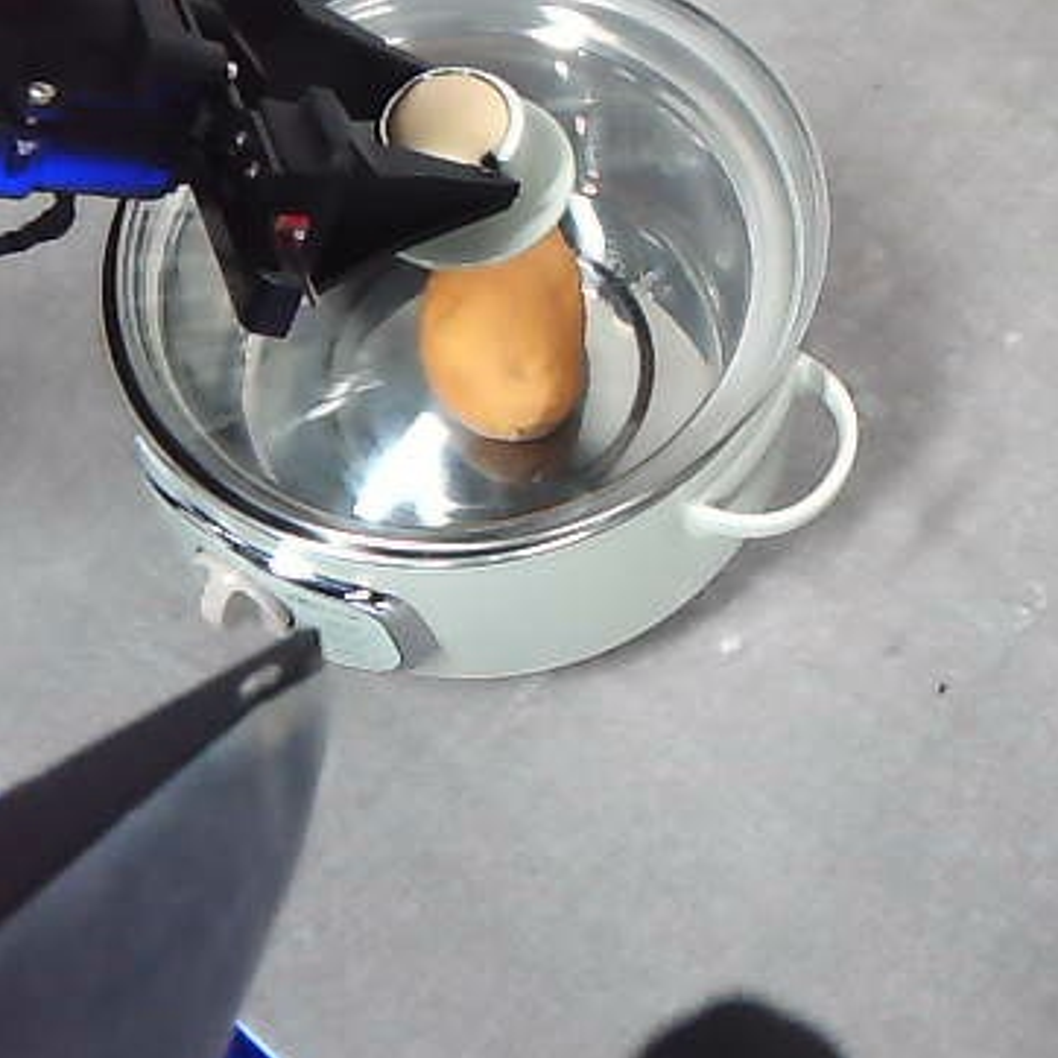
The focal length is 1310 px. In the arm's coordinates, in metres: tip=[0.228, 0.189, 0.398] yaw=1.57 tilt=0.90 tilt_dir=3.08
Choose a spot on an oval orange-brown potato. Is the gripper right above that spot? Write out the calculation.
Oval orange-brown potato: at (512, 337)
Going straight down, the gripper lands at: (625, 1033)
Offset right in the picture: about -0.051 m
Offset up in the picture: about 0.215 m
Picture right, in the arm's axes = (cos(yaw), sin(yaw)) = (cos(1.57), sin(1.57)) = (0.001, 1.000)
Picture up, in the arm's axes = (-sin(yaw), cos(yaw)) = (-1.000, 0.001)
Move = offset right * picture right + offset up * picture up = -0.051 * (0.001, 1.000) + 0.215 * (-1.000, 0.001) = (-0.215, -0.051) m
Goal = tip + move = (0.228, 0.189) + (-0.215, -0.051) = (0.013, 0.138) m
Distance to move = sqrt((-0.215)^2 + (-0.051)^2) = 0.221 m
Lined up (within 0.02 m)? 0.221 >= 0.02, so no
